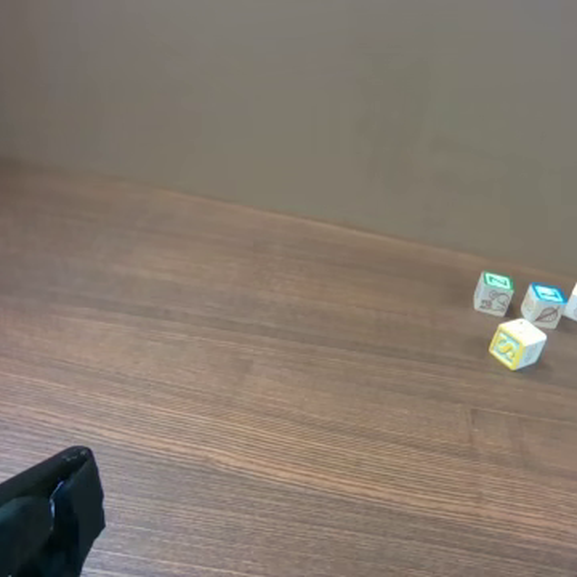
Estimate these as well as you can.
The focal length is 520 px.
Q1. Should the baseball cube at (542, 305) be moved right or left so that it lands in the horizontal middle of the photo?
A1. left

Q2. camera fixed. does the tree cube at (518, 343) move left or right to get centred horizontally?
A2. left

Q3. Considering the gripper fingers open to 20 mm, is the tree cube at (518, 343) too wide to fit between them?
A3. Yes.

